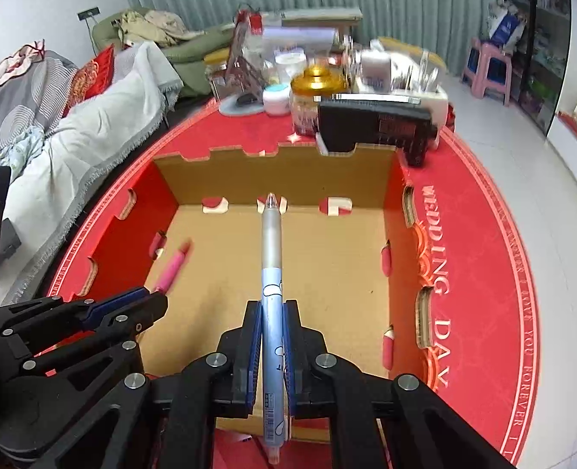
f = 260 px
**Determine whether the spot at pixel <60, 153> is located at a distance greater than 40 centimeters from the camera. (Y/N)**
Y

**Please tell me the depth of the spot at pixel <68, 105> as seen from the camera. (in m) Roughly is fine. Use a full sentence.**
In this image, the depth of the spot at pixel <68, 105> is roughly 0.97 meters.

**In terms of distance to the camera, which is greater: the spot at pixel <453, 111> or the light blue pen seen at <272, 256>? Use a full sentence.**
Of the pair the spot at pixel <453, 111> and the light blue pen seen at <272, 256>, the one farther out is the spot at pixel <453, 111>.

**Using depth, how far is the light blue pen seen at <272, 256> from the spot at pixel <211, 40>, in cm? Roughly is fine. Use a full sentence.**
The real-world distance between the light blue pen seen at <272, 256> and the spot at pixel <211, 40> is approximately 192 centimeters.

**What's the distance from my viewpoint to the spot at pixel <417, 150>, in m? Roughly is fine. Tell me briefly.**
The depth of the spot at pixel <417, 150> is 0.32 meters.

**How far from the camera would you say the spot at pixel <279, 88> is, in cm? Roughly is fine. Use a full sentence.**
The spot at pixel <279, 88> is at a depth of 45 centimeters.

